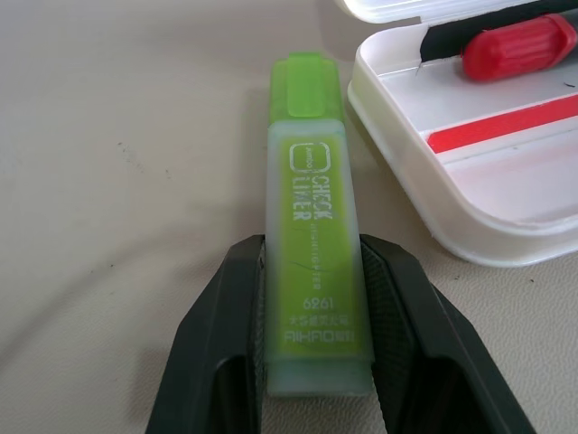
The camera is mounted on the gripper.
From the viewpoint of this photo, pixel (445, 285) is 10 centimeters away.
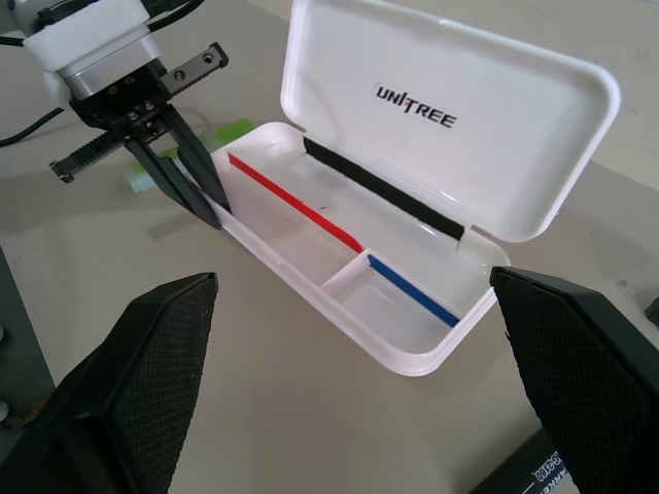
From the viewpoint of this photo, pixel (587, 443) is 7 centimeters away.
